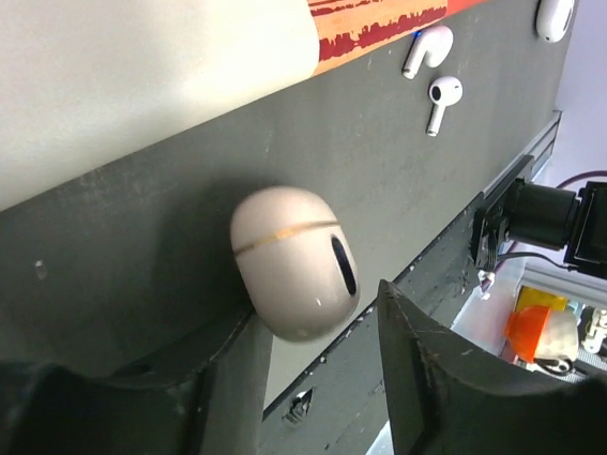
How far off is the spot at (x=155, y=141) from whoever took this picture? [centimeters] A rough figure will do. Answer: approximately 10 cm
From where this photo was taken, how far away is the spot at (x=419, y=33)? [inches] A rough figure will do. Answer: approximately 8 in
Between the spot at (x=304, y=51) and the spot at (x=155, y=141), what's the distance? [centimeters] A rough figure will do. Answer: approximately 5 cm
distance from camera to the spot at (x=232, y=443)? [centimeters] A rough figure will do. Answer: approximately 9 cm
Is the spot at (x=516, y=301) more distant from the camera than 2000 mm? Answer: no
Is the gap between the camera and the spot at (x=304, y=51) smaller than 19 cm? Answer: yes
